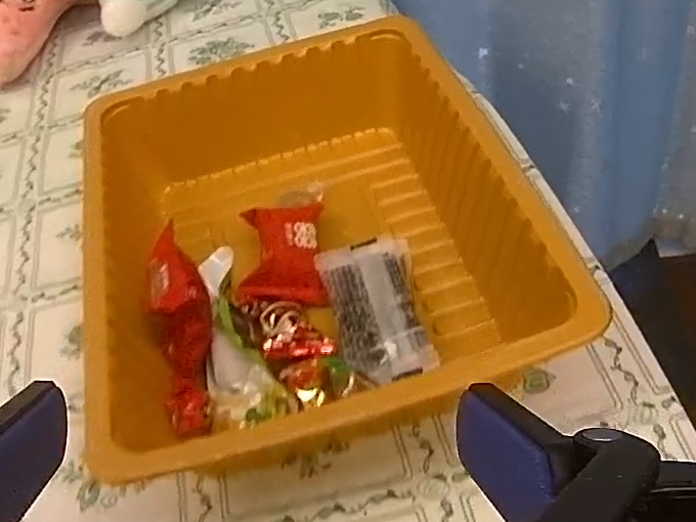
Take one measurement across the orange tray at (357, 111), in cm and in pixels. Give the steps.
Actual span ~ 21.1 cm
Edge pixels: (84, 309), (527, 180)
Span in the image = sqrt((527 - 84)**2 + (309 - 180)**2) = 461 px
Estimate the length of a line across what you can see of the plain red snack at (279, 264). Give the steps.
Actual span ~ 5.0 cm
Edge pixels: (275, 207), (282, 300)
Span in the image = sqrt((282 - 275)**2 + (300 - 207)**2) = 93 px
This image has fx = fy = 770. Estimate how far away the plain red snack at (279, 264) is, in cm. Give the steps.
Distance from the camera = focal length * actual span / span in the image = 770 * 5.0 / 93 = 41.4 cm
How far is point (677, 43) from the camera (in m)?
0.948
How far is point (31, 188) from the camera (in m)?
0.520
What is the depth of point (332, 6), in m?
0.610
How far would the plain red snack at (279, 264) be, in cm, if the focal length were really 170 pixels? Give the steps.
Distance from the camera = focal length * actual span / span in the image = 170 * 5.0 / 93 = 9.1 cm
